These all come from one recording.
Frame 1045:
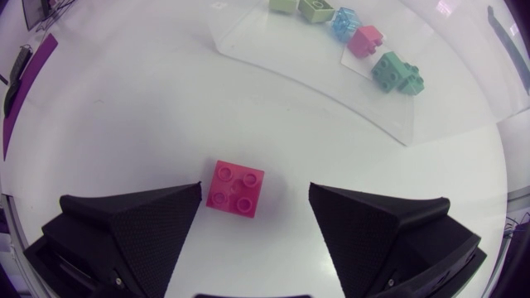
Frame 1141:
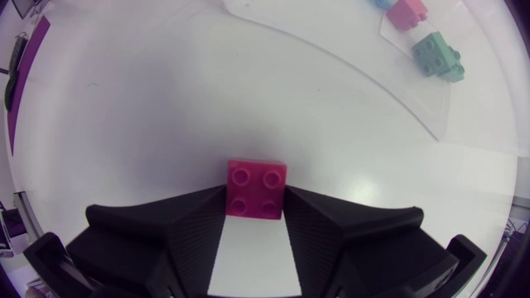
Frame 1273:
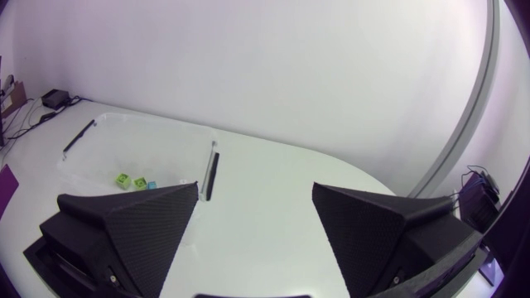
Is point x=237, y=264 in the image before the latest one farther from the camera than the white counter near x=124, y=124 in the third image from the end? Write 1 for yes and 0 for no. 0
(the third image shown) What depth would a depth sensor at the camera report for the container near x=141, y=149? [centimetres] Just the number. 45.6
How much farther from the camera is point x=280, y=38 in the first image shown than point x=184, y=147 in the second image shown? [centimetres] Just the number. 6.0
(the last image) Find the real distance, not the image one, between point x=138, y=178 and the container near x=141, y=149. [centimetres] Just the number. 10.0
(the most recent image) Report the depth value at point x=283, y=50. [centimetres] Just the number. 50.0
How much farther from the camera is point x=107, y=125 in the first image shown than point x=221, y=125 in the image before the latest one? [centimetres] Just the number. 2.5
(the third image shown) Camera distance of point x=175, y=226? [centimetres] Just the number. 7.4
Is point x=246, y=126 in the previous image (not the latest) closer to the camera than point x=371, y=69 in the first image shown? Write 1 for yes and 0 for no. 1
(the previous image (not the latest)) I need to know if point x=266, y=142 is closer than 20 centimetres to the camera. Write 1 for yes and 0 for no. 1
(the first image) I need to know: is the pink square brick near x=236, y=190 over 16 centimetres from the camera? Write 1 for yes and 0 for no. 0
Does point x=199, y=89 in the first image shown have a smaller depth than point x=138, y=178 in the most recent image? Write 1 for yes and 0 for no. 1
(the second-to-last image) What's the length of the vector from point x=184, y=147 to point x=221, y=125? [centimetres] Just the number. 2.9
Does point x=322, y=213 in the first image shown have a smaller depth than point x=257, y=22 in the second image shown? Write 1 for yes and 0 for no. 1
